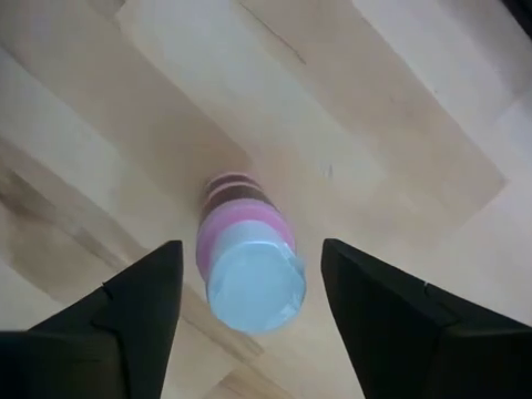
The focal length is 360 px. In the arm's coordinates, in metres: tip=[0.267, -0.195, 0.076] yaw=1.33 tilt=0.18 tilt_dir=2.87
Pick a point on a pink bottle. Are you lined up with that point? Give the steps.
Pink bottle: at (248, 249)
Going straight down, the gripper lands at: (261, 257)
Error right in the image ≈ -0.005 m
Error up in the image ≈ 0.007 m
Image right, in the arm's axes = (cos(yaw), sin(yaw)) = (cos(1.33), sin(1.33)) = (0.238, 0.971)
Image up, in the arm's axes = (-sin(yaw), cos(yaw)) = (-0.971, 0.238)
Move = error right × image right + error up × image up = -0.005 × (0.238, 0.971) + 0.007 × (-0.971, 0.238) = (-0.008, -0.003) m
New position = tip + move = (0.267, -0.195) + (-0.008, -0.003) = (0.259, -0.198) m
Distance to move = √((-0.008)² + (-0.003)²) = 0.009 m
Lined up (within 0.02 m)? 0.009 < 0.02, so yes
